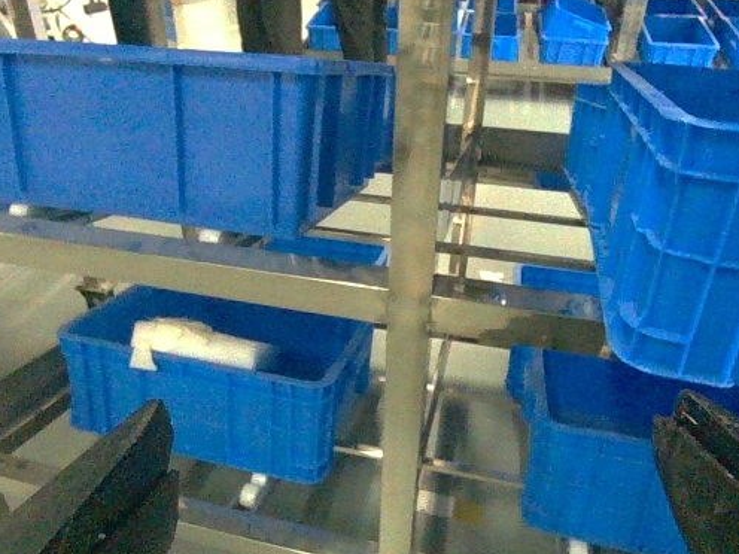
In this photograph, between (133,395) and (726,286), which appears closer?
(726,286)

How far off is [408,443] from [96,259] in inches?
14.58

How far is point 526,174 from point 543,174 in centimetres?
3.1

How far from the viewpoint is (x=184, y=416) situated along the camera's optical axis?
0.860m

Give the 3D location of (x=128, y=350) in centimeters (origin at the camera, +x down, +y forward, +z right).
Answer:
(10.4, 84.5, -33.8)

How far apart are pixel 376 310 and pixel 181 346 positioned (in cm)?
39.9

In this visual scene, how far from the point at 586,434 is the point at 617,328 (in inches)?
13.94

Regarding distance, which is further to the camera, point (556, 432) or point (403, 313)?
point (556, 432)

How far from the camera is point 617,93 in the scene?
24.13 inches

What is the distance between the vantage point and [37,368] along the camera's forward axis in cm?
101.5

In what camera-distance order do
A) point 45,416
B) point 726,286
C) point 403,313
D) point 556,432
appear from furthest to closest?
point 45,416
point 556,432
point 403,313
point 726,286

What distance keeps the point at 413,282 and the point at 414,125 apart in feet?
0.451

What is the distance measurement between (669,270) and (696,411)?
0.307 meters

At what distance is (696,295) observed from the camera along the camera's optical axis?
36.7 cm

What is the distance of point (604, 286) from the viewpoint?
499 mm

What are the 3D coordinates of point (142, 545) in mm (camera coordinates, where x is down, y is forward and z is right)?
(39, 88, -33)

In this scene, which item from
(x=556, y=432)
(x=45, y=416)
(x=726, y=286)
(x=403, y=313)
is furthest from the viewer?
(x=45, y=416)

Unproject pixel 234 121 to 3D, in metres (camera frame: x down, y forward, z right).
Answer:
(-0.148, 0.567, -0.127)

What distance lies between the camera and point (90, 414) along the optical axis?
905mm

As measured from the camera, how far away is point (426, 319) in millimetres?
539

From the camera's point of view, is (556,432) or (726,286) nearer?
(726,286)

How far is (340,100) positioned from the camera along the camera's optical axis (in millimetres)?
634

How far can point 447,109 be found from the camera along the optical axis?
44.8cm
